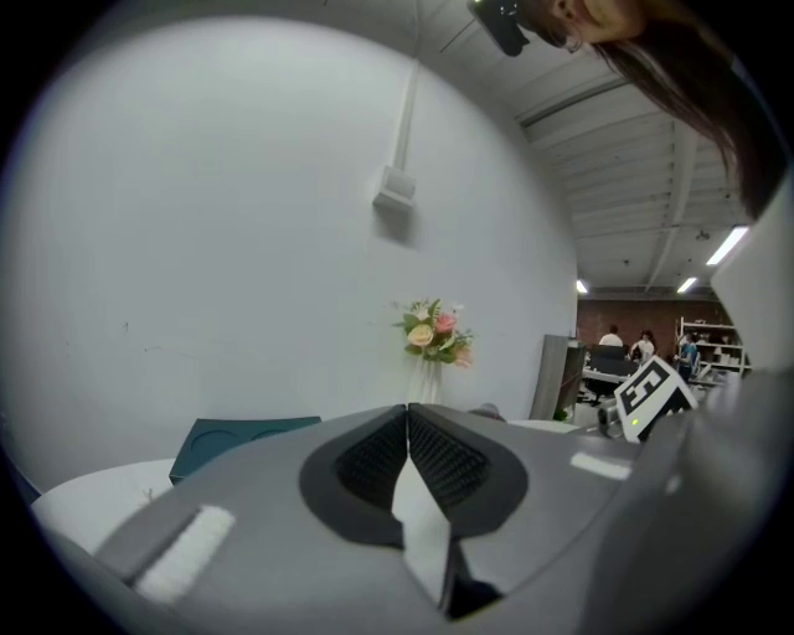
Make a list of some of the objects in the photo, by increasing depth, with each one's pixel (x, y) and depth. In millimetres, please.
flower bouquet: [433, 335], 302 mm
white vase: [426, 377], 345 mm
gray cabinet: [562, 359], 729 mm

